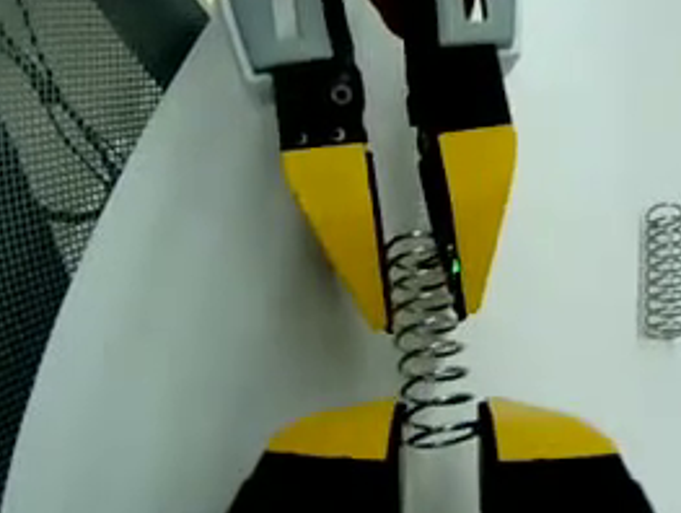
Depth of the spot at (42, 387) from the viewer, in centimetres? A rough figure will do. Answer in a sentence.
=> The spot at (42, 387) lies at roughly 19 cm from the camera.
Which is the far one, the spot at (141, 374) or the spot at (643, 89)? Answer in a sentence.
=> Between the spot at (643, 89) and the spot at (141, 374), the one that lies farther from the camera is the spot at (643, 89).
From the camera, how far is the spot at (337, 198), in centimetres? A rough figure will do. Answer in a sentence.
=> Relative to the camera, the spot at (337, 198) sits at a depth of 13 cm.
